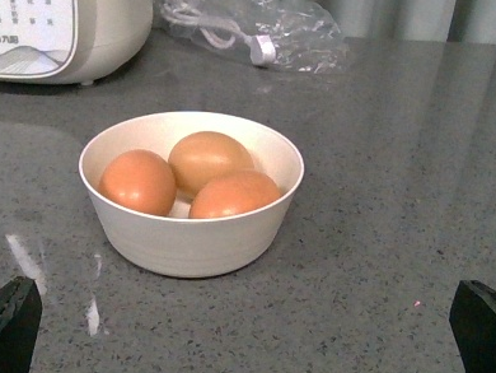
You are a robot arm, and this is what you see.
How far should the hand move laterally to line up with the egg at (136, 180)? Answer: 39 mm left.
hand lined up w/ the bowl at (173, 246) to within 41 mm? Answer: Nope.
How far to go forward till I'm level with the bowl at (173, 246)? Answer: About 113 mm.
Give the along-axis distance from the fingertip plane to the egg at (136, 180). Answer: About 153 mm.
